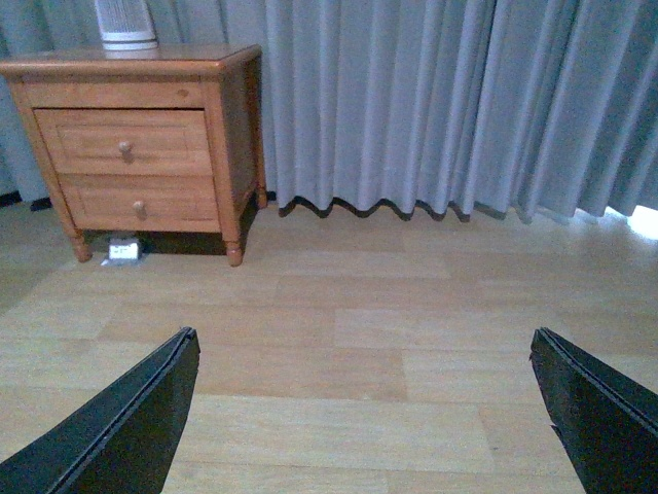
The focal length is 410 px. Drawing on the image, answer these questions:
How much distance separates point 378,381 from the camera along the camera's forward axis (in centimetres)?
77.5

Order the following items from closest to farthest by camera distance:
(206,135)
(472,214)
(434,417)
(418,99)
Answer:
(434,417) → (206,135) → (418,99) → (472,214)

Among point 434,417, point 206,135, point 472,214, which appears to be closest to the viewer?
point 434,417

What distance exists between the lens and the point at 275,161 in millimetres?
1233

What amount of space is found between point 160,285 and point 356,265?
507 millimetres

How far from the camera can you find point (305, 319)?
3.050ft

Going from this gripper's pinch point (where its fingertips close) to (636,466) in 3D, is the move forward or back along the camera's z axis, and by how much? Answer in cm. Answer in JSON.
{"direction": "back", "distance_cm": 2.9}

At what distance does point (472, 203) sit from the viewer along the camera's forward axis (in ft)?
3.997

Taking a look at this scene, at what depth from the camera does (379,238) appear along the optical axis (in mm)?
1229

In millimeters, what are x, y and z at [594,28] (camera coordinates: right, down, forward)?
(614, -517, 939)

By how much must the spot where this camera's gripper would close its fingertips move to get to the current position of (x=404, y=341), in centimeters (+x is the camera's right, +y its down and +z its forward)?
(15.2, 16.7, 77.0)

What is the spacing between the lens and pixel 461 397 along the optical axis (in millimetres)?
744

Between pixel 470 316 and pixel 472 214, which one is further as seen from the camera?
pixel 472 214

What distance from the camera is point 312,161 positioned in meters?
1.216

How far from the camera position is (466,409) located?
72.1 cm

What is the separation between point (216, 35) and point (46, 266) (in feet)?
2.476

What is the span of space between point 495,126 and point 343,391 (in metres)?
0.822

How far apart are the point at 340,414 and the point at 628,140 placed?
3.196ft

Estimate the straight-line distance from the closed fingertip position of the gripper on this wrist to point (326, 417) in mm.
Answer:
660

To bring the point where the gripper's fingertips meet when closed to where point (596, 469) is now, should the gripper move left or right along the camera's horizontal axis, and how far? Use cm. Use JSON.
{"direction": "right", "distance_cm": 4.5}

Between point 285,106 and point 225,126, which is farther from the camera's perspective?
point 285,106

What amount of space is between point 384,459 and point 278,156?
0.844 meters

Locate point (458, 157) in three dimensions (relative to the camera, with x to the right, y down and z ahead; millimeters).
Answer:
(374, -272, 1186)

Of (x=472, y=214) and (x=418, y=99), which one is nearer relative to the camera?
(x=418, y=99)

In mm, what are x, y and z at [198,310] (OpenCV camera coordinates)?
(-302, 135, 948)

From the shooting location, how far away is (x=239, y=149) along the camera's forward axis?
96.6cm

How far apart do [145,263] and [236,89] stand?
1.715ft
